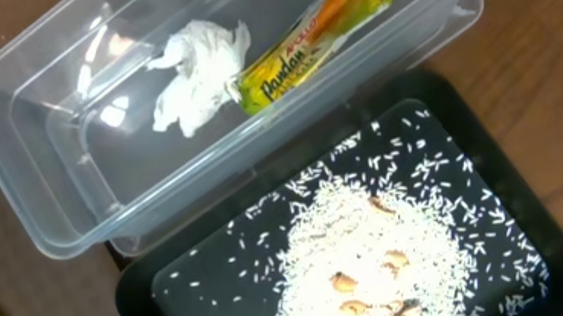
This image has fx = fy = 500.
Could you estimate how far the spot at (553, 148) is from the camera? About 342 mm.
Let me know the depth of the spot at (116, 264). About 380 mm.
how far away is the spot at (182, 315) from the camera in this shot About 366 mm.
